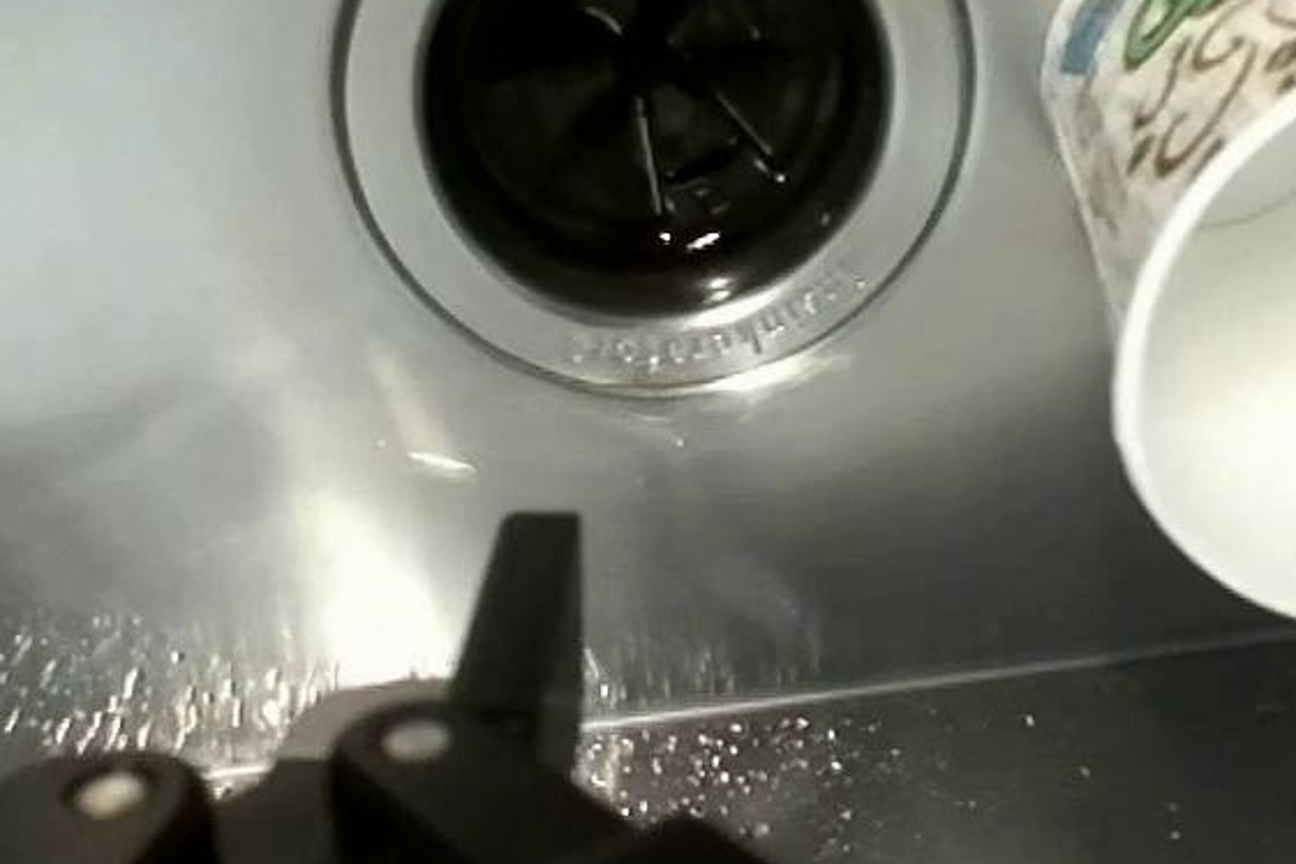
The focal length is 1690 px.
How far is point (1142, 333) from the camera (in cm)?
22.1
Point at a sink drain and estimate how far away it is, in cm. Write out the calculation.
Location: (657, 45)
Endpoints: (343, 86), (966, 86)
Size in the image = 966 - 343 = 623 px
Physical size ≈ 11.5 cm
Distance = focal length * physical size / size in the image = 1690 * 11.5 / 623 = 31.2 cm
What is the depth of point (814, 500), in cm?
35.9
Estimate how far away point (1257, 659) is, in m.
0.389
